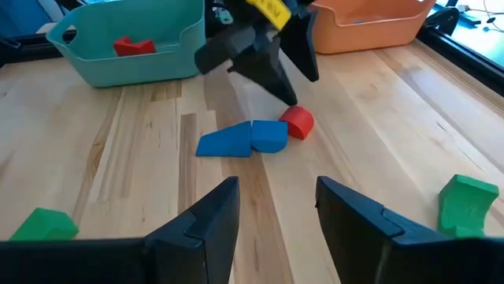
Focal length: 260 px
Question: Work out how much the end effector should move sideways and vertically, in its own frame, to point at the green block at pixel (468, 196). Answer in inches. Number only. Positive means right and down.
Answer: 6.4, 2.3

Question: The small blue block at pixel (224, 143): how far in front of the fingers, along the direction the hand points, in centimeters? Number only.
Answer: 15.9

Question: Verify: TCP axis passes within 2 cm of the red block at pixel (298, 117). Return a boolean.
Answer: False

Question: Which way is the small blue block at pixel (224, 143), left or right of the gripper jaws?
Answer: left

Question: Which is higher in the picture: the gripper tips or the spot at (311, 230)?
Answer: The gripper tips

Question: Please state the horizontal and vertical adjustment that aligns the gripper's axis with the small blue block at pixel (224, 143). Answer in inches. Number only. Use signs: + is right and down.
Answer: -1.8, 1.6

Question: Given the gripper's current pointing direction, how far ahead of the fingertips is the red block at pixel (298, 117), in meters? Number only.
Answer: 0.179

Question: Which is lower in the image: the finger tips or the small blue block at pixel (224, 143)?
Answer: The finger tips

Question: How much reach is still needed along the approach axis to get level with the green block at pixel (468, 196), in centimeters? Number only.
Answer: 8.3

